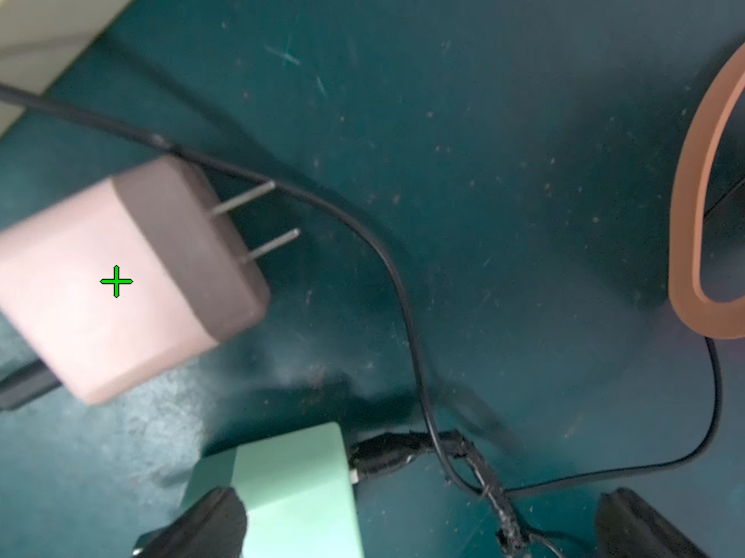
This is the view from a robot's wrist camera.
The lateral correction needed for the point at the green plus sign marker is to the left.
